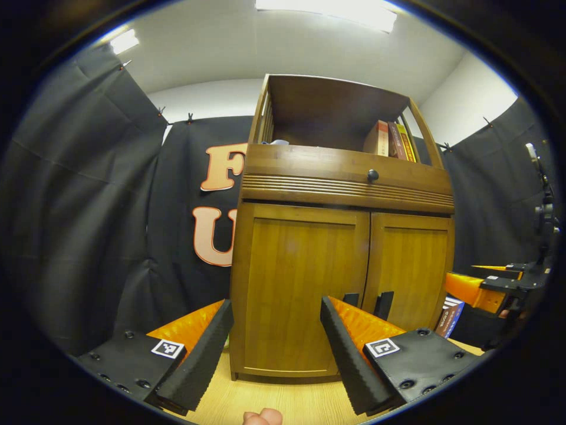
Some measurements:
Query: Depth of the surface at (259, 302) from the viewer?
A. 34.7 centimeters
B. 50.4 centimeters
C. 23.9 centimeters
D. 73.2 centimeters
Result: A
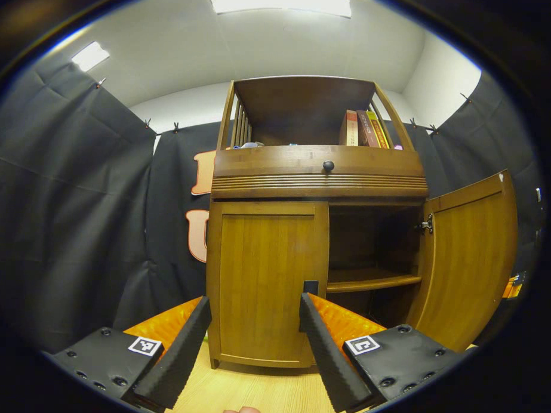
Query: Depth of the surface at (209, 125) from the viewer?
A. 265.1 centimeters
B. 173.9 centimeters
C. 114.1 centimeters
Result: C
